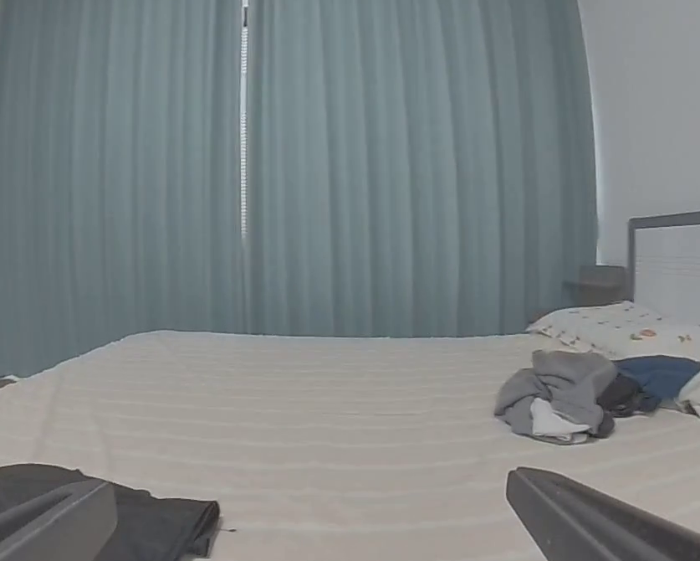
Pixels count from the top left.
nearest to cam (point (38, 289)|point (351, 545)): point (351, 545)
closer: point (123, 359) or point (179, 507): point (179, 507)
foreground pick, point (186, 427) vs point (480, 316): point (186, 427)
